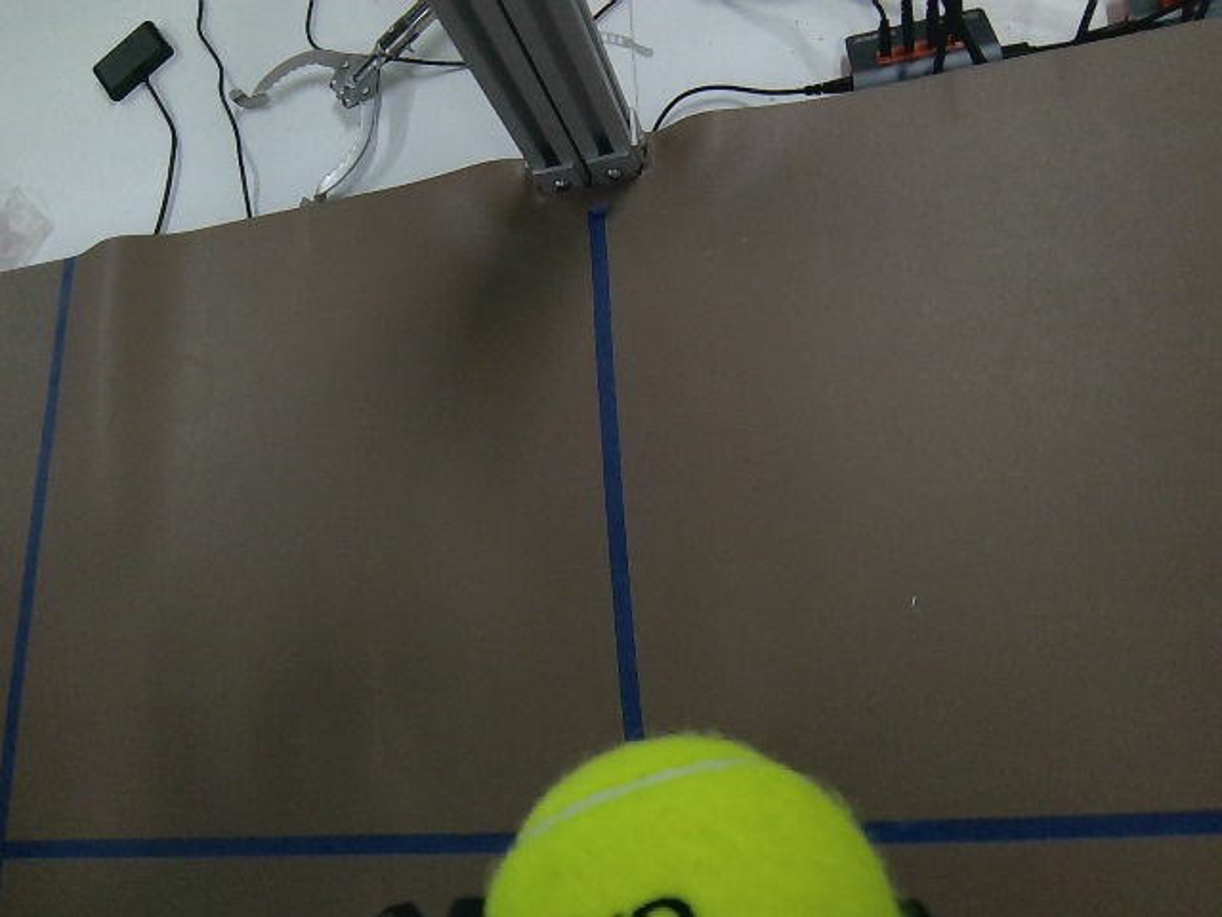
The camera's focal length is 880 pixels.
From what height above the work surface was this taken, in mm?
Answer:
456
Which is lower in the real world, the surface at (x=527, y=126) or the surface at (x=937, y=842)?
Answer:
surface at (x=937, y=842)
